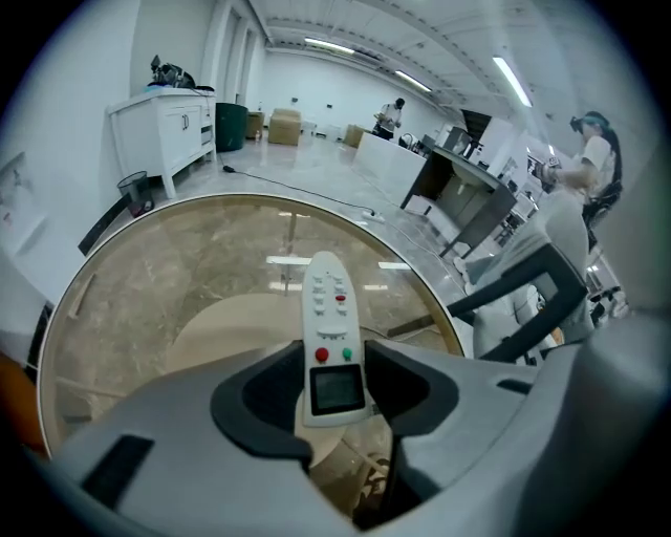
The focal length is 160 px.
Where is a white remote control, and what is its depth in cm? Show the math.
Location: (333, 337)
Edge pixels: (303, 339), (361, 338)
Size in pixels = √((361 − 303)² + (339 − 338)²) = 58 px
Physical size ≈ 3.8 cm
Distance from the camera = focal length × physical size / size in pixels = 160 × 3.8 / 58 = 10.5 cm
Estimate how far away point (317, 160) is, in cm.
210.5
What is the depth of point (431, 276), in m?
1.011
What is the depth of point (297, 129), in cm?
232.4
